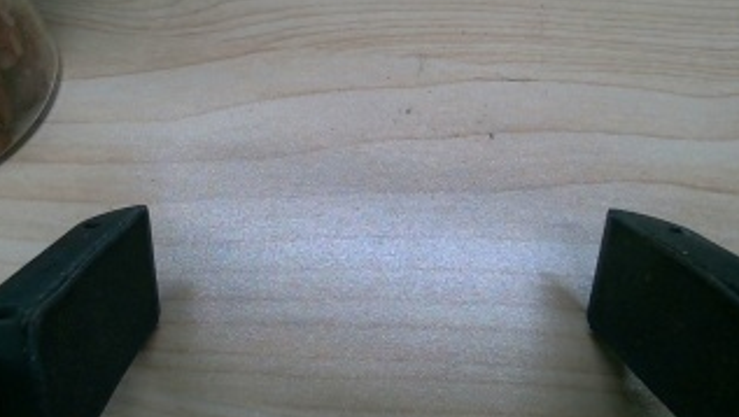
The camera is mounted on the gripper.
In this image, the depth of the spot at pixel (497, 122) is roughly 16.4 centimetres.
Relative to the camera, the spot at pixel (409, 404) sits at a depth of 12.5 centimetres.
Taking depth into account, the spot at pixel (409, 404) and the spot at pixel (402, 78) are 10.3 centimetres apart.
